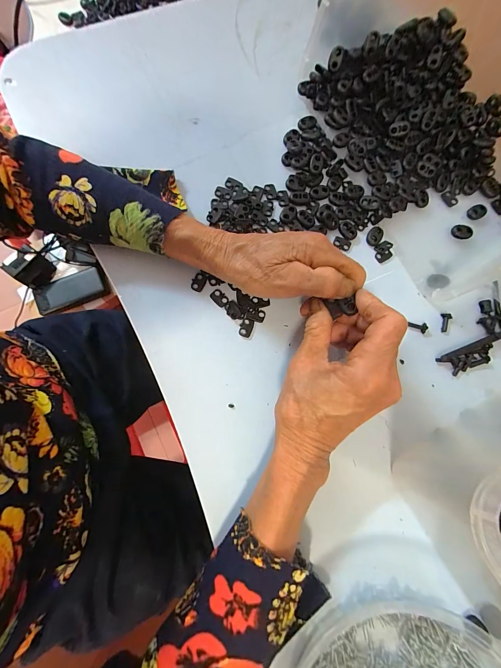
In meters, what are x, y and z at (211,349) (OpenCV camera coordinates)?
(-0.037, 0.015, 0.272)

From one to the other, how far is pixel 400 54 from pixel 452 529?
0.465 m

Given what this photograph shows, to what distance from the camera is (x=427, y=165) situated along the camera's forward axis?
0.309m

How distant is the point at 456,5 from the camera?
29.5 centimetres

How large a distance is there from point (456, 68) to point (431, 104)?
0.037 metres

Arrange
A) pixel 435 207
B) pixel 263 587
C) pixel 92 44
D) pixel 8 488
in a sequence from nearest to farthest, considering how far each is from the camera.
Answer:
1. pixel 263 587
2. pixel 8 488
3. pixel 435 207
4. pixel 92 44

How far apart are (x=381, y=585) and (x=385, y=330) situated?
214 mm

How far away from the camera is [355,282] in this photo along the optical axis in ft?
0.726

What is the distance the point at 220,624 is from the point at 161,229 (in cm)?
28.6

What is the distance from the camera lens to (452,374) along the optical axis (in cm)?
27.8

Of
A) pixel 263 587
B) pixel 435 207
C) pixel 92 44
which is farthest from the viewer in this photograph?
pixel 92 44

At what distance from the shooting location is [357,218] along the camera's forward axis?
300mm

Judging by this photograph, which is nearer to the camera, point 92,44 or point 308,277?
point 308,277

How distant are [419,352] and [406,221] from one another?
0.139 meters

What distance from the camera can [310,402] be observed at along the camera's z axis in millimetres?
194

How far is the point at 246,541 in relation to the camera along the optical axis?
0.653ft

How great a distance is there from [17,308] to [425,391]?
0.854 m

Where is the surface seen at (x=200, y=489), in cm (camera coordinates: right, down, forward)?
(-4.4, 13.6, 25.0)

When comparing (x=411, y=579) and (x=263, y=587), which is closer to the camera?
(x=263, y=587)

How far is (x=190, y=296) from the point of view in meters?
0.283

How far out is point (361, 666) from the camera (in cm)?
21.7

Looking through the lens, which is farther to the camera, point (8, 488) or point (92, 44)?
point (92, 44)

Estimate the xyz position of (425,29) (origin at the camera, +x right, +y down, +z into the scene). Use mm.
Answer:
(182, -317, 298)
